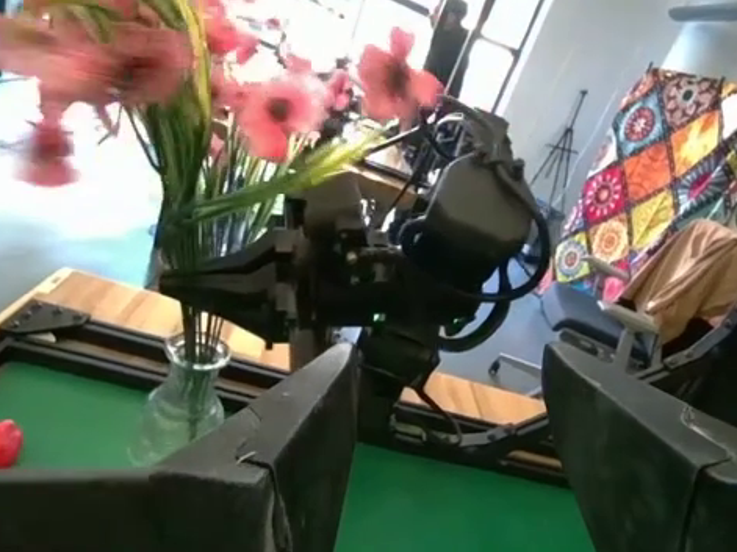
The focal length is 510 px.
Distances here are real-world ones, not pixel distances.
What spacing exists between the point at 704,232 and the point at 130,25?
2368 millimetres

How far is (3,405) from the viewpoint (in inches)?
17.89

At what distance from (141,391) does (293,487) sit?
20.22 inches

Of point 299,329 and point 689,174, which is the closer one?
point 299,329

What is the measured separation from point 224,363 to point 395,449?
25.2 cm

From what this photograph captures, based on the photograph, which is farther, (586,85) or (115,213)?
(586,85)

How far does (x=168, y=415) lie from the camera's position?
1.360 feet

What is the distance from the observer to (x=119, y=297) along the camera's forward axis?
2.126ft

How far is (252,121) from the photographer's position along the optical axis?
309mm

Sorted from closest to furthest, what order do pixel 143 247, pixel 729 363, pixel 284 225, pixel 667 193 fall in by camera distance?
pixel 284 225 < pixel 729 363 < pixel 143 247 < pixel 667 193

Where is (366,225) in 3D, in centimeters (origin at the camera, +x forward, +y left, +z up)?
(30.1, 0.0, 2.9)

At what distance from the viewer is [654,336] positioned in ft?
6.332

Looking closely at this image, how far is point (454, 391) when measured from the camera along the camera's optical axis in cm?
71.4

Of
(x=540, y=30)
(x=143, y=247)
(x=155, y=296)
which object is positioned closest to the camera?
(x=155, y=296)

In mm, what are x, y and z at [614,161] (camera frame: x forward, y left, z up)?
(3107, -1560, 725)

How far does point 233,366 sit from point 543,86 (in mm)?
4729

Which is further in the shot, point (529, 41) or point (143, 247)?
point (529, 41)

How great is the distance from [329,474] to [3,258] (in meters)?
2.336

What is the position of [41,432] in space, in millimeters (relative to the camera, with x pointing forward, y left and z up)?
(443, 275, -132)

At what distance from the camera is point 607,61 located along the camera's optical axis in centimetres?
437.2

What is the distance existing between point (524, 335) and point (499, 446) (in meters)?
2.440

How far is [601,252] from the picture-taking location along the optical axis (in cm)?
301.8

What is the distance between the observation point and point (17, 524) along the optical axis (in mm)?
38
